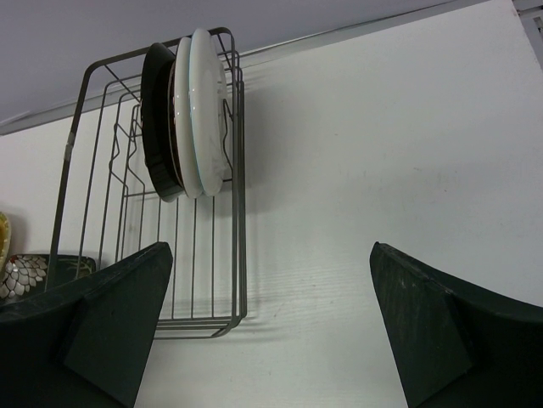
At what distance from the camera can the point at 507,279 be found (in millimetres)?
367

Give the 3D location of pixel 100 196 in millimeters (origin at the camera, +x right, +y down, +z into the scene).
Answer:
(-291, -10, 576)

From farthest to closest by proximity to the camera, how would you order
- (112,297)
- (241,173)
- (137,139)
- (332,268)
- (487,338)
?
(137,139), (241,173), (332,268), (112,297), (487,338)

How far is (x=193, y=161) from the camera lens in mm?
355

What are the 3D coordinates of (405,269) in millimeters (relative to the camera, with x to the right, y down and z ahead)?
(44, 22, 108)

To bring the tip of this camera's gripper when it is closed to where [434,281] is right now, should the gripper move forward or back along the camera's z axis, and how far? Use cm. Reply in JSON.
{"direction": "back", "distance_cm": 5.5}

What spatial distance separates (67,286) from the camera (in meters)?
0.095

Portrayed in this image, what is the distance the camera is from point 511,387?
0.206 feet

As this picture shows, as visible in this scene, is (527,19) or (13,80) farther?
(13,80)

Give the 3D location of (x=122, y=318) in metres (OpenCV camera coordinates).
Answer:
(-0.045, 0.036, 0.103)

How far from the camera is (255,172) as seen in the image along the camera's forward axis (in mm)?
502

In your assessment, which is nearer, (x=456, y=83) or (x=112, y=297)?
(x=112, y=297)

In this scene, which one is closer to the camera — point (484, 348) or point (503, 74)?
point (484, 348)

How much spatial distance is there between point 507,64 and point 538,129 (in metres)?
0.103

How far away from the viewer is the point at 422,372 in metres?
0.097

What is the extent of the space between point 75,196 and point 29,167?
0.155m

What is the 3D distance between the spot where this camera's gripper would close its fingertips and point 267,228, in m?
0.321

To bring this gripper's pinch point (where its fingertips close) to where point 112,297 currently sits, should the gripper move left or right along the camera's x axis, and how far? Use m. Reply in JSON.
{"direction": "left", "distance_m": 0.046}

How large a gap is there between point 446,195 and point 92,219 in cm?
54.5

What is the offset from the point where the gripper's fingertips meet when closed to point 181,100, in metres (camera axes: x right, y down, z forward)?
(-0.086, -0.122, 0.183)

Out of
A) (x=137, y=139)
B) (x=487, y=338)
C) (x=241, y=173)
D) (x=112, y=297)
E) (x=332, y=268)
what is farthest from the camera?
(x=137, y=139)

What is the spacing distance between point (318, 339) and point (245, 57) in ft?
1.533

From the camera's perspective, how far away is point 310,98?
516 mm

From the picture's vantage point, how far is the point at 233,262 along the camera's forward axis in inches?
15.80

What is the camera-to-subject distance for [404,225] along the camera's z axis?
1.367ft

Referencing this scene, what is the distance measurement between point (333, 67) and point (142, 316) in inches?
19.54

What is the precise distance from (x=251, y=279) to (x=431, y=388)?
373 millimetres
